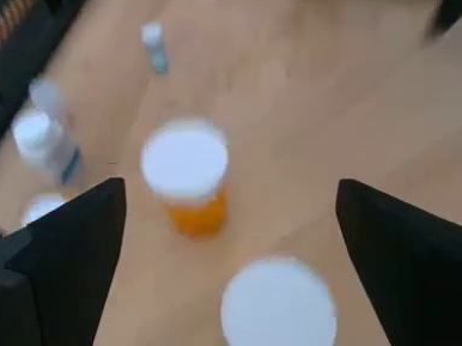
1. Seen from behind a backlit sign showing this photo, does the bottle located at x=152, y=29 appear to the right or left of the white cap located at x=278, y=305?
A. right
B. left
A
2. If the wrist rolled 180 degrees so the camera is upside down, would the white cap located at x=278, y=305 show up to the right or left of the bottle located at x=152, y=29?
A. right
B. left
B
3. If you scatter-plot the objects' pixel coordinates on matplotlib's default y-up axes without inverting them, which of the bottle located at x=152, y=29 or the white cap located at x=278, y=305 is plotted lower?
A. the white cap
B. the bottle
B
